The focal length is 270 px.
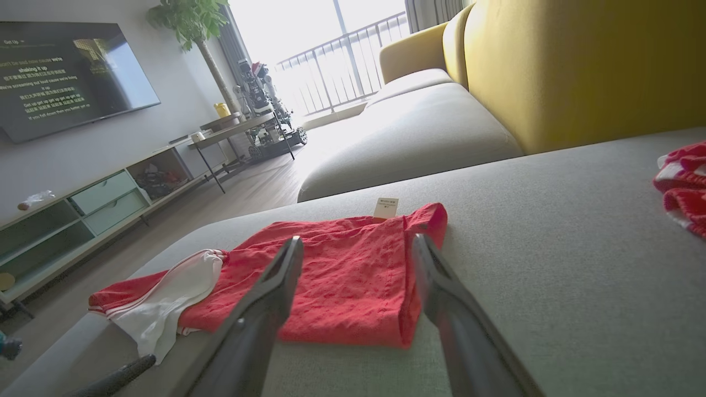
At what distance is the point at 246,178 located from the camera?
8.605ft

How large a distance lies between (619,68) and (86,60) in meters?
3.284

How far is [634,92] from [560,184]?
318mm

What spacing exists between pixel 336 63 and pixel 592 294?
13.709 feet

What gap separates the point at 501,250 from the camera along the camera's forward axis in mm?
244

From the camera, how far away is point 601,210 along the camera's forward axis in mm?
247

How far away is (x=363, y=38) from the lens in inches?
136.55

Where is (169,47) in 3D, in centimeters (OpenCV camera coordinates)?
(-203.1, -193.0, 293.0)

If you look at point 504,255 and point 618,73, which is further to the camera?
point 618,73

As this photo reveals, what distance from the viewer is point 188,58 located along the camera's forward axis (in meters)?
3.140

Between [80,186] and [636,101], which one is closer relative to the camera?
[636,101]

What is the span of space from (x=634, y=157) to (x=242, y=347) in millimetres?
446

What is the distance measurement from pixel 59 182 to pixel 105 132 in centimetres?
57.9

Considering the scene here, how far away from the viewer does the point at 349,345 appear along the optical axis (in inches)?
8.47

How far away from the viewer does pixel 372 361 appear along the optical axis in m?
0.200

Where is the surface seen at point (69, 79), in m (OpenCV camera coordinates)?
(-2.194, -1.106, 1.984)

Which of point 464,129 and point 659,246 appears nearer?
point 659,246

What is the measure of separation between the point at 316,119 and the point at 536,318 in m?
4.195

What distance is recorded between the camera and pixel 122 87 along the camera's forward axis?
2364mm

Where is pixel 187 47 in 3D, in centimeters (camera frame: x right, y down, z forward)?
(-188.4, -198.8, 303.2)

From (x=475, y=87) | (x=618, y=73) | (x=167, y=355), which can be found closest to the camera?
(x=167, y=355)

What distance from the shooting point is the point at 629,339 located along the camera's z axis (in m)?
0.156

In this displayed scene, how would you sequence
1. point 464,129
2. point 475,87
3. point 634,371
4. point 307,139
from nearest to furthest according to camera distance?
point 634,371 < point 464,129 < point 475,87 < point 307,139
